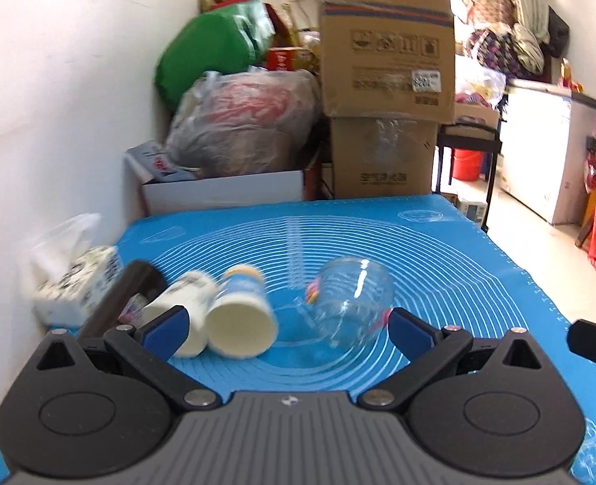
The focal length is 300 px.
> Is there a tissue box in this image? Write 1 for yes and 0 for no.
1
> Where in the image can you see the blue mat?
[431, 256]
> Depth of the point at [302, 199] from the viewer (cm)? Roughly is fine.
approx. 61 cm
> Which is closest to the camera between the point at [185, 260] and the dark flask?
the dark flask
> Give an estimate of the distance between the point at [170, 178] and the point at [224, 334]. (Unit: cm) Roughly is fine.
approx. 44 cm
